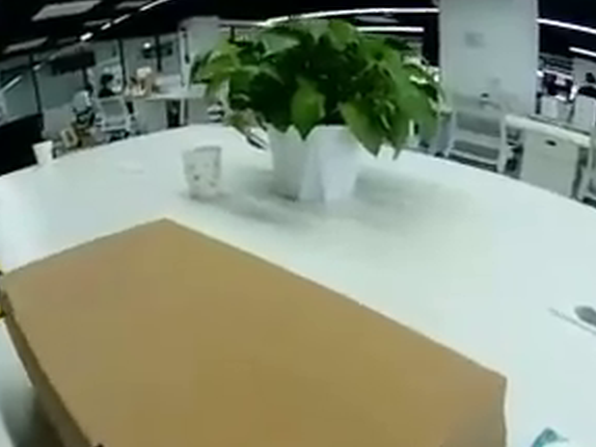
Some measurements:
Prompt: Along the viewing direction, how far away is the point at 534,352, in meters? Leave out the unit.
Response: 0.340

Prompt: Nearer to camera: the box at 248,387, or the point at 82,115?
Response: box at 248,387

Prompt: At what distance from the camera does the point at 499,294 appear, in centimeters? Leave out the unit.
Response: 43.8

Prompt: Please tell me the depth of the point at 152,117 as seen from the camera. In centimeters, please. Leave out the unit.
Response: 556.9

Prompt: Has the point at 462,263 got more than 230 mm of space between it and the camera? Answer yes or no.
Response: yes

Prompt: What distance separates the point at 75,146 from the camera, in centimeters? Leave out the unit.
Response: 491.7

